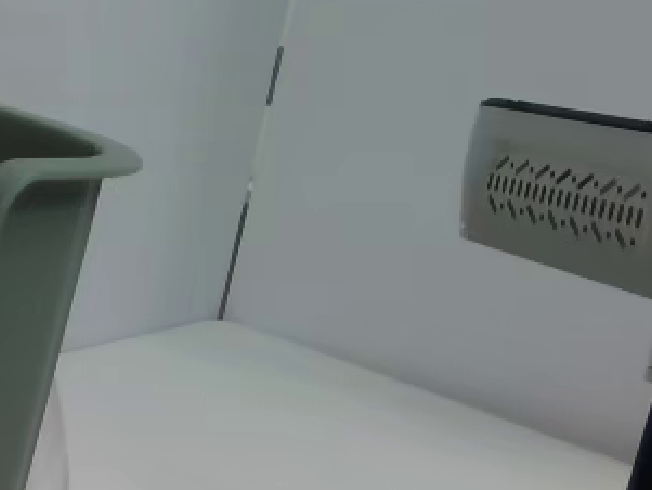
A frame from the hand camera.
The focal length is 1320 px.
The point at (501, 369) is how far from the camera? Looks like 91.1 centimeters.
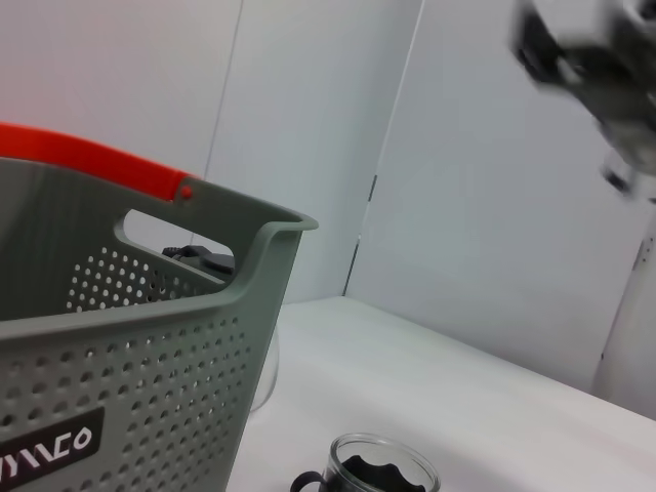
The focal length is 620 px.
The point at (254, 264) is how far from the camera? Looks like 30.6 centimeters.
